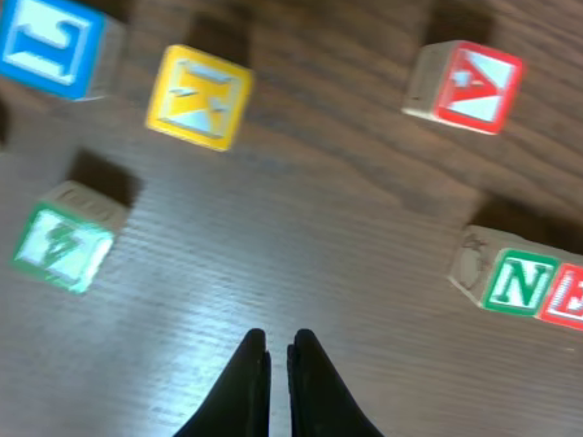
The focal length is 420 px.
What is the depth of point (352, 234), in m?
0.20
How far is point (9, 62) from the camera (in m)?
0.14
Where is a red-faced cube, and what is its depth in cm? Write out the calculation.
Pixel: (468, 74)
Edges: (414, 71), (513, 97)
Apparent size = √((513 − 414)² + (97 − 71)²) = 102 px
Actual size ≈ 4.0 cm
Distance = focal length × actual size / apparent size = 420 × 4.0 / 102 = 16.5 cm
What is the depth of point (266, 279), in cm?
20.4
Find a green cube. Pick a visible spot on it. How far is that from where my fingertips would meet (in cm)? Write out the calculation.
Where the fingertips would meet: at (271, 353), depth ≈ 9.5 cm
Green cube: at (74, 224), depth ≈ 15.6 cm
Ahead = object depth − fingertip depth = 15.6 − 9.5 = 6.1 cm
Right of the fingertips ≈ -7.4 cm
Down from the fingertips ≈ -2.6 cm
Distance = √(ahead² + right² + down²) = √(6.1² + (-7.4)² + (-2.6)²) = 9.9 cm
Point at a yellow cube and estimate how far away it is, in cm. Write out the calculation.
Pixel: (204, 84)
Edges: (156, 83), (242, 112)
Apparent size = √((242 − 156)² + (112 − 83)²) = 91 px
Actual size ≈ 3.1 cm
Distance = focal length × actual size / apparent size = 420 × 3.1 / 91 = 14.3 cm
